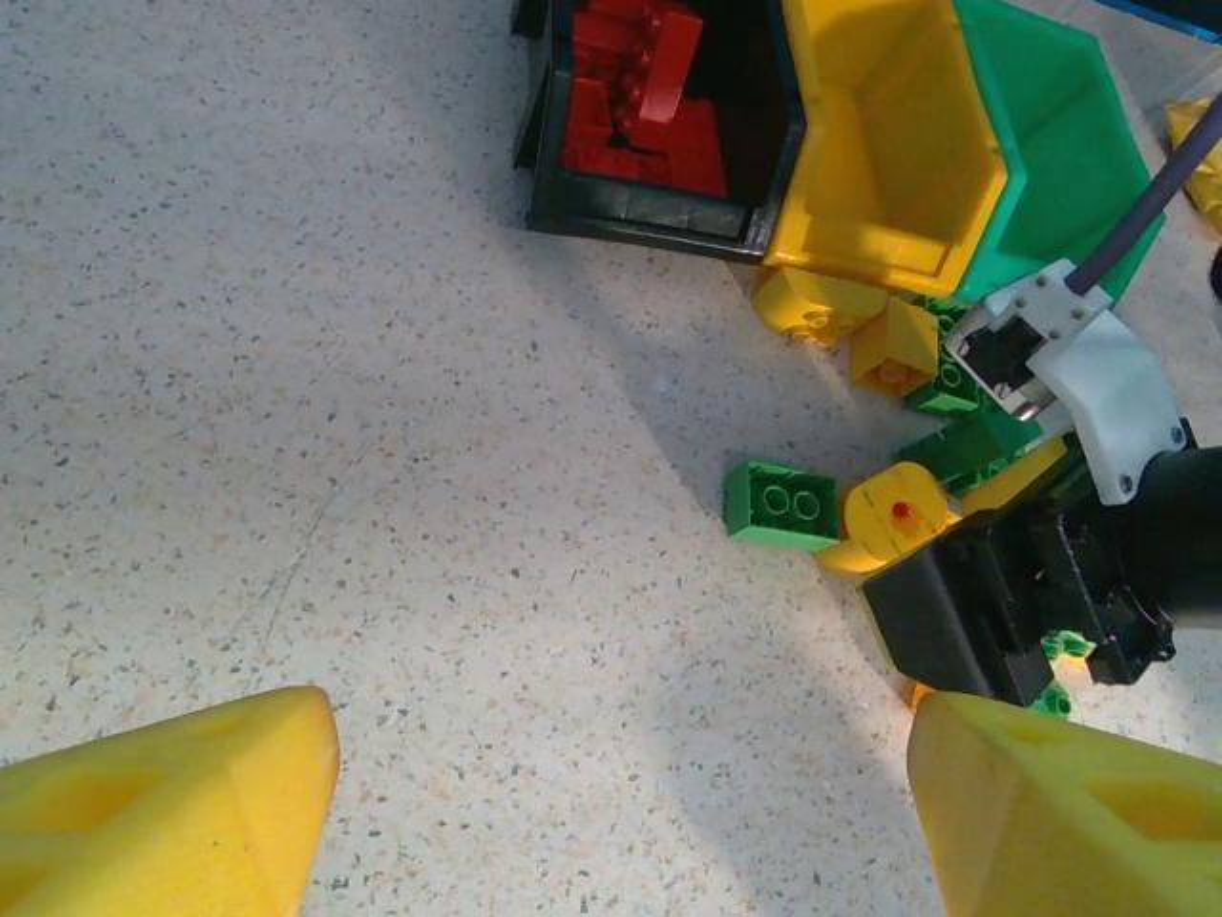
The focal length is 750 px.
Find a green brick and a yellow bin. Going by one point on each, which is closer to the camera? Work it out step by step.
Green brick: pixel (783, 507), depth ≈ 33.3 cm
Yellow bin: pixel (898, 186), depth ≈ 44.2 cm
Compare the depths: 33.3 < 44.2
Closer: green brick
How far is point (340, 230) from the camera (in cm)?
32.8
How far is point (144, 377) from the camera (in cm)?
27.9
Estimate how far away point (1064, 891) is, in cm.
6.2
